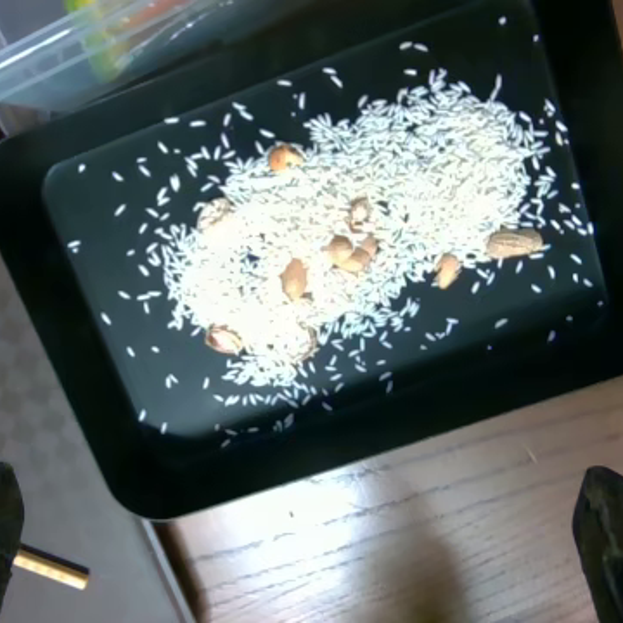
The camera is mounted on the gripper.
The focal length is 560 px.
To be in line with the black tray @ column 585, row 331, the fingertips should slide 14.9 centimeters to the right.
From the viewpoint of this photo, the black tray is 28.5 centimeters away.
